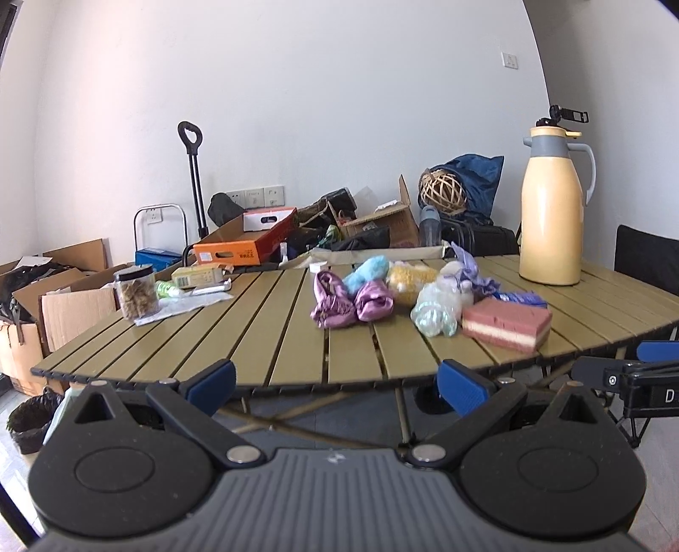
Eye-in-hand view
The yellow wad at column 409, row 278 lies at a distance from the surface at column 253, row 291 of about 34.8 centimeters.
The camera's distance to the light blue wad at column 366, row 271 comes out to 44.7 centimeters.
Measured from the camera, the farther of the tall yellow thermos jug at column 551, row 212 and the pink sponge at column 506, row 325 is the tall yellow thermos jug.
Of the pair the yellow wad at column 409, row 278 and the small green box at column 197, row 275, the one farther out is the small green box.
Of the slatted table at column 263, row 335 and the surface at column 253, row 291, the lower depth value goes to the slatted table at column 263, row 335.
